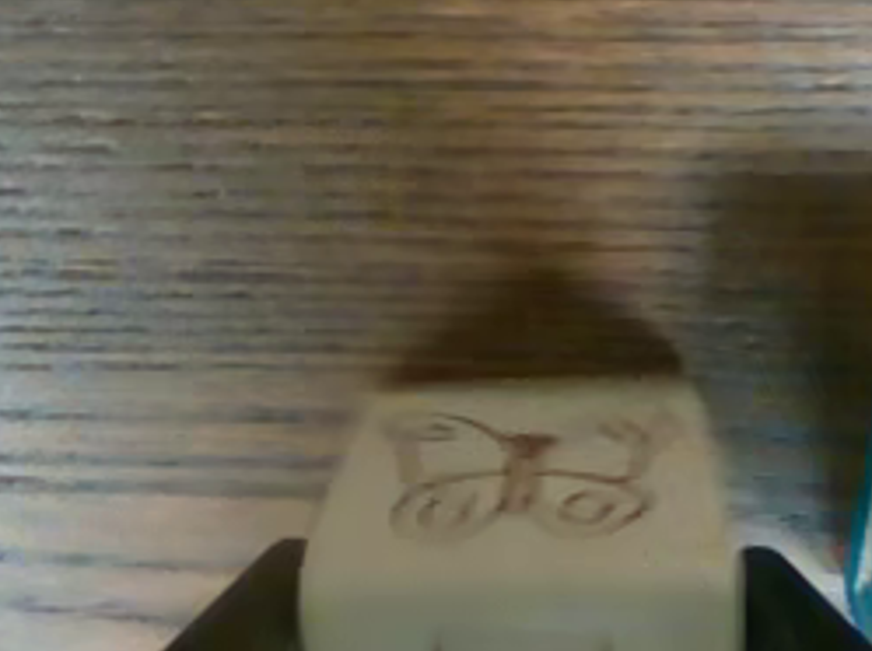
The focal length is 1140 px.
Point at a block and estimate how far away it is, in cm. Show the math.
Pixel: (523, 607)
Edge pixels: (302, 600), (740, 600)
Apparent size = 740 - 302 = 438 px
True size: about 3.0 cm
Depth = focal length * true size / apparent size = 1140 * 3.0 / 438 = 7.8 cm
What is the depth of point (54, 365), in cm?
10.5
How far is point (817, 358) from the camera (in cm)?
10.5
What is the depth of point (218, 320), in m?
0.103
